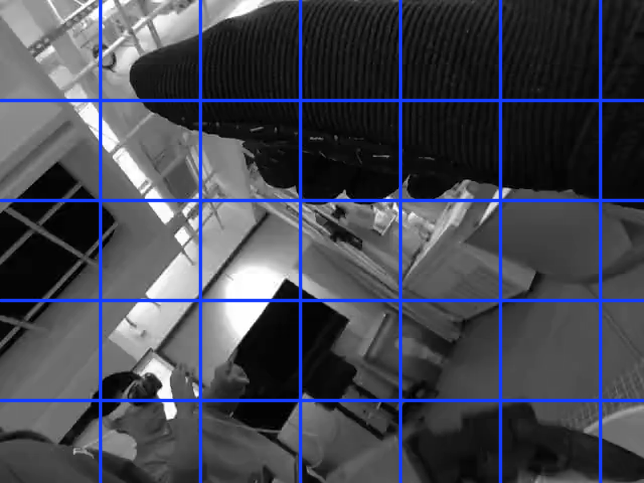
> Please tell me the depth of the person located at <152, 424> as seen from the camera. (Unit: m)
1.21 m
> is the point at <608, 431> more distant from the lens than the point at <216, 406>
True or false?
false
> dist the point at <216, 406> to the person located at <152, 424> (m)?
0.20 m
